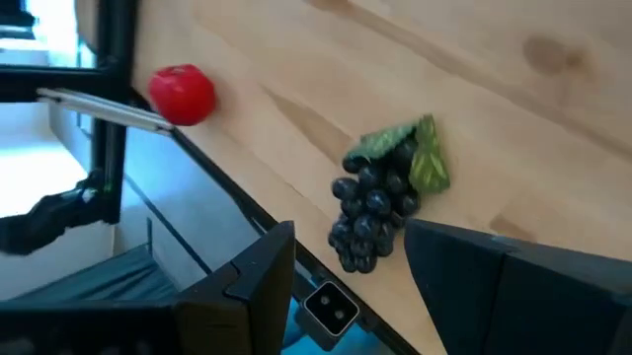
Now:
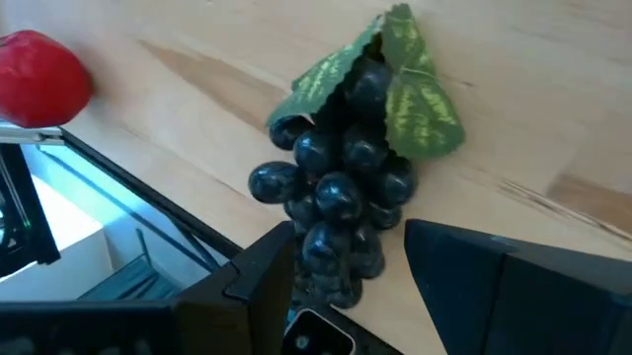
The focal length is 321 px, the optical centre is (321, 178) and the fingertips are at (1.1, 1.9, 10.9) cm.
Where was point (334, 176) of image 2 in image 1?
[378, 191]
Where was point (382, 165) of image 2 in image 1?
[404, 191]
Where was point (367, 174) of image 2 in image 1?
[395, 194]
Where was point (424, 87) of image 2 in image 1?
[432, 155]
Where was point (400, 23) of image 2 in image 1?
[426, 123]
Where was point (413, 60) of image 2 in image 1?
[429, 141]
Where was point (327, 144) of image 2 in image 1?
[377, 174]
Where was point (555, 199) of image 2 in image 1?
[493, 229]
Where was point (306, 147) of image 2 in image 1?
[367, 173]
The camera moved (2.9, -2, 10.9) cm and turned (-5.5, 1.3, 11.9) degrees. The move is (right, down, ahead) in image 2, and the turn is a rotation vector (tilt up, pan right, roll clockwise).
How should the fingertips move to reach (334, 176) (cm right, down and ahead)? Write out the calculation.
In image 1: (378, 191)
Lens distortion: small
Corrected for the turn = (378, 191) rotated by (5.5, -1.3, -11.9) degrees = (369, 149)
Parallax in x = 369 − 334 = 35 px
Pixels from centre = 369 − 321 = 48 px
Depth = (focal length × move right − pixels from centre × move ahead) ÷ parallax = (321 × 2.9 − 48 × 10.9) ÷ 35 = (930.9 − 523.2) ÷ 35 = 407.7 ÷ 35 = 11.6 cm
Right of the camera = (x − centre x) × depth ÷ focal length = (334 − 321) × 11.6 ÷ 321 = 0.5 cm
Down from the camera = (y − centre y) × depth ÷ focal length = (176 − 178) × 11.6 ÷ 321 = -0.1 cm
Offset = (right, down, depth) − fingertips = (0.5, -0.1, 11.6) − (1.1, 1.9, 10.9) = (-0.6, -2.0, 0.7) cm
Would the fingertips close on that exact spot? maybe
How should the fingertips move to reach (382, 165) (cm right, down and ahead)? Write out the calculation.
In image 1: (404, 191)
Lens distortion: small
Corrected for the turn = (404, 191) rotated by (5.5, -1.3, -11.9) degrees = (394, 144)
Parallax in y = 144 − 165 = -21 px
Pixels from centre = 144 − 178 = -34 px
Depth = (focal length × move down − pixels from centre × move ahead) ÷ parallax = (321 × (-2) − (-34) × 10.9) ÷ (-21) = (-642 − (-370.6)) ÷ (-21) = -271.4 ÷ (-21) = 12.9 cm
Right of the camera = (x − centre x) × depth ÷ focal length = (382 − 321) × 12.9 ÷ 321 = 2.5 cm
Down from the camera = (y − centre y) × depth ÷ focal length = (165 − 178) × 12.9 ÷ 321 = -0.5 cm
Offset = (right, down, depth) − fingertips = (2.5, -0.5, 12.9) − (1.1, 1.9, 10.9) = (1.4, -2.4, 2.0) cm
Would the fingertips close on that exact spot? no
